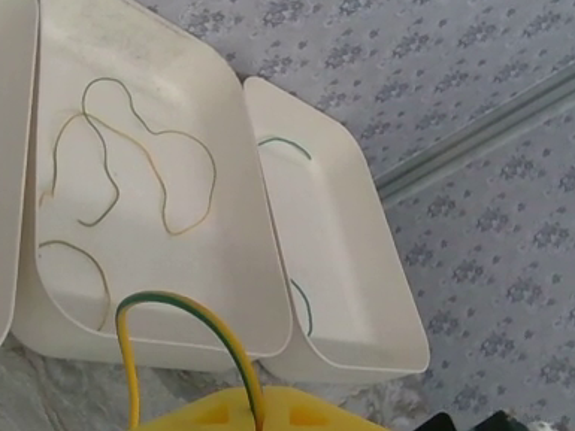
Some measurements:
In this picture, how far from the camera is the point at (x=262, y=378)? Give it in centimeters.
Roughly 58.8 centimeters.

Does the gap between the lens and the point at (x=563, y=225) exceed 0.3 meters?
yes

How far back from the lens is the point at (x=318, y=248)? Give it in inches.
Somewhere near 31.1 inches.

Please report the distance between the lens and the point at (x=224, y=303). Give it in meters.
0.579 meters or so.

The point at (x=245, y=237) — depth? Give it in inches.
The point at (x=245, y=237) sits about 23.5 inches away.

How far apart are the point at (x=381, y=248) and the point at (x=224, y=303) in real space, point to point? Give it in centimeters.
28.8 centimeters

